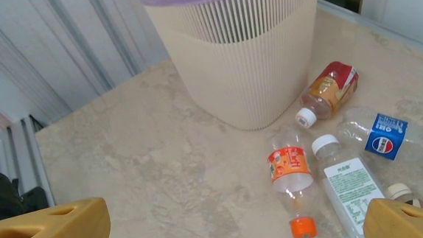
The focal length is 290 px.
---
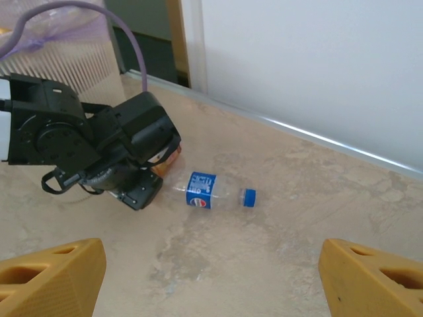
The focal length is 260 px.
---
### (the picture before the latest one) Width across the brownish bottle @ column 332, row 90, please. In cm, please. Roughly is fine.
around 6 cm

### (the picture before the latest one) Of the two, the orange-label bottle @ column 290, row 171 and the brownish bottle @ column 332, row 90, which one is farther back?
the brownish bottle

